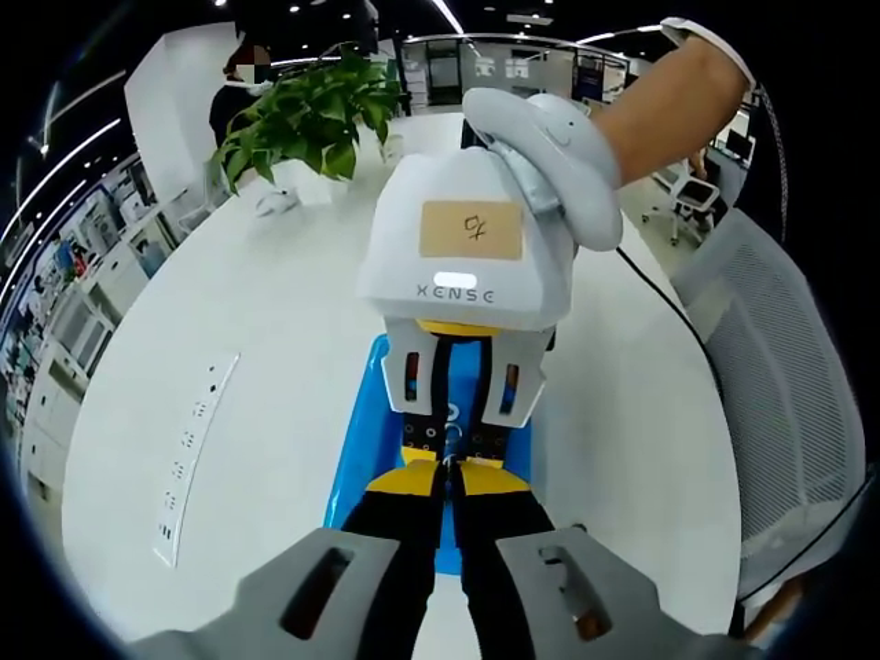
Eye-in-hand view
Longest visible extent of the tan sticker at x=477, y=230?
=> roughly 2.5 centimetres
